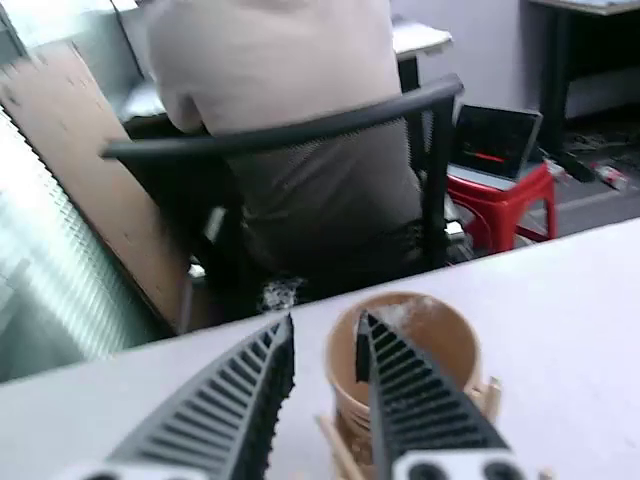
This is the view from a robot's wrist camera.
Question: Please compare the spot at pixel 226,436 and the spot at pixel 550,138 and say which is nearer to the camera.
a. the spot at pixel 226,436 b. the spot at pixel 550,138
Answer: a.

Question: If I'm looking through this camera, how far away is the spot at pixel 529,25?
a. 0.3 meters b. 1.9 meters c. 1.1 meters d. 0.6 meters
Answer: b.

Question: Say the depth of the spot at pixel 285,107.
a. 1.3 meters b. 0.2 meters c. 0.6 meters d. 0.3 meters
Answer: c.

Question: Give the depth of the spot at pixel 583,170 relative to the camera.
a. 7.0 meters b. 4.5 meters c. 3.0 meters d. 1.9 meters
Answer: d.

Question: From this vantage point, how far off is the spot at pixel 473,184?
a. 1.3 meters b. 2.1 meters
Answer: a.

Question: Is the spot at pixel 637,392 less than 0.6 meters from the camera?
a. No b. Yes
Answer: b.

